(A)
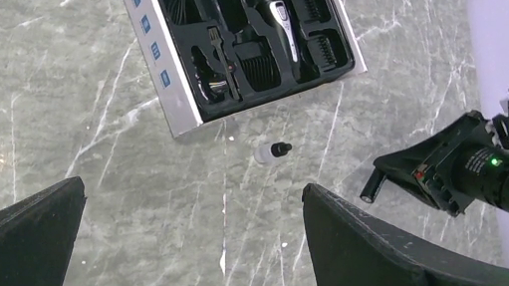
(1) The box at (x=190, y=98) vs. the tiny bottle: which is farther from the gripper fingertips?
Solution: the tiny bottle
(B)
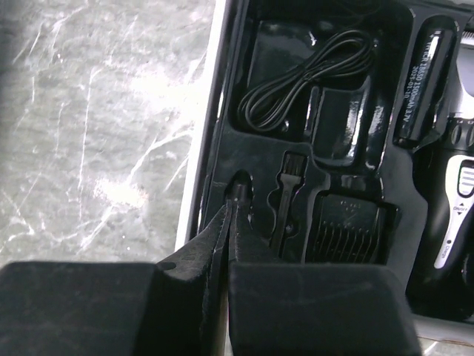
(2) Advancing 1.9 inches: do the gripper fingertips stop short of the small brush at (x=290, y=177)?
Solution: no
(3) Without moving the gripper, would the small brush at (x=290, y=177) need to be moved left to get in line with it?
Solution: yes
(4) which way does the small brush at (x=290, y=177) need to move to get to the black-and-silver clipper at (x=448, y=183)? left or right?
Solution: right
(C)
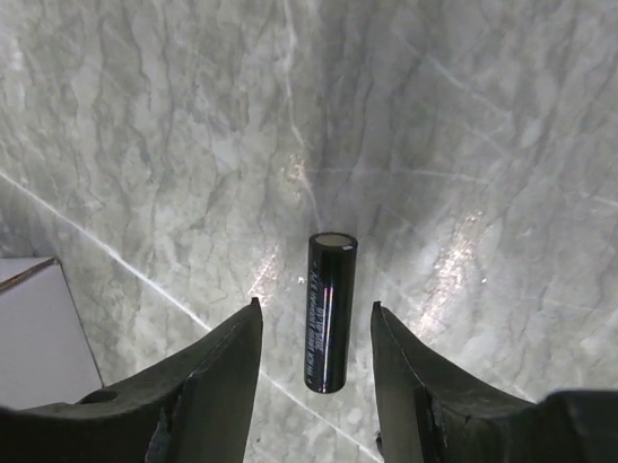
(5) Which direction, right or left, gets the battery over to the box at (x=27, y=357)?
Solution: left
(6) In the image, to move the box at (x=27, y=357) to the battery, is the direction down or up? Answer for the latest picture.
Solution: up
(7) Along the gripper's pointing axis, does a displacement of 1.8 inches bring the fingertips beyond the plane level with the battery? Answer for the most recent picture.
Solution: yes
